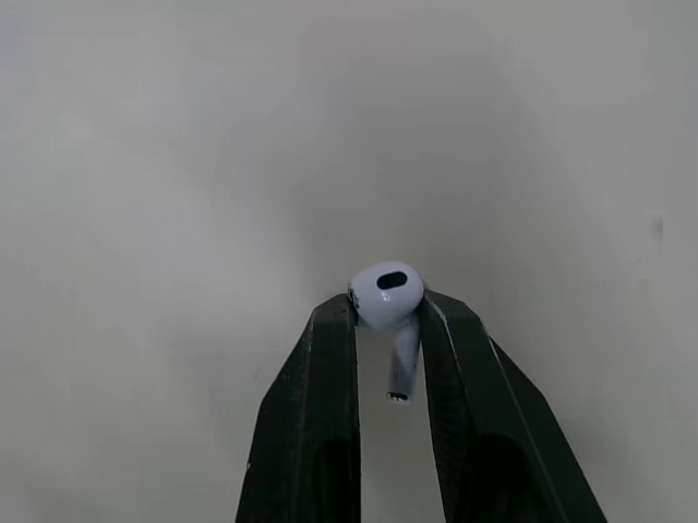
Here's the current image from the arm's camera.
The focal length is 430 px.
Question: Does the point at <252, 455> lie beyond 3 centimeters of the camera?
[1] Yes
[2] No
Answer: [1] Yes

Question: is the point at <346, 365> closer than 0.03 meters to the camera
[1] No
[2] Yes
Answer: [1] No

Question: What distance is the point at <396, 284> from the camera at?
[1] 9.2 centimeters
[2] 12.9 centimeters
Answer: [1] 9.2 centimeters

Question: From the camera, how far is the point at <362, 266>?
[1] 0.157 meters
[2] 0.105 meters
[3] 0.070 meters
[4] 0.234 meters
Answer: [2] 0.105 meters

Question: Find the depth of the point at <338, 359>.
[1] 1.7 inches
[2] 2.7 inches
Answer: [2] 2.7 inches

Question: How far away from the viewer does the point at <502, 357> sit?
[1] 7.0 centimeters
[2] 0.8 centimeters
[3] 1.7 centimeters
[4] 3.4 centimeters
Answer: [1] 7.0 centimeters

